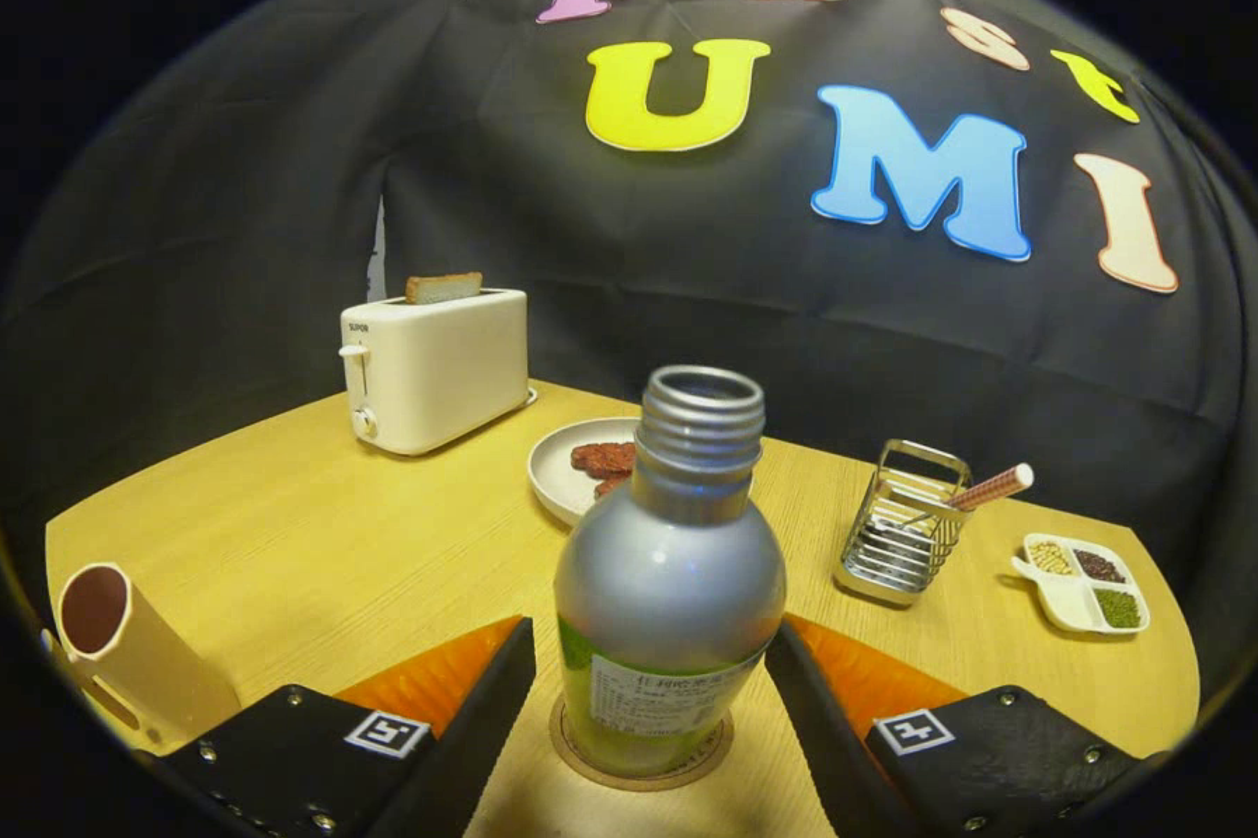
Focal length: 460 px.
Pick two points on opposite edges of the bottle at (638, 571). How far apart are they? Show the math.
Real size: about 5.5 cm
Opposite edges: (557, 571), (784, 571)
Apparent size = 784 - 557 = 227 px
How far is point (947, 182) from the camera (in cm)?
41.5
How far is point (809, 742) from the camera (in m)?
0.090
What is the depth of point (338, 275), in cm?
78.7
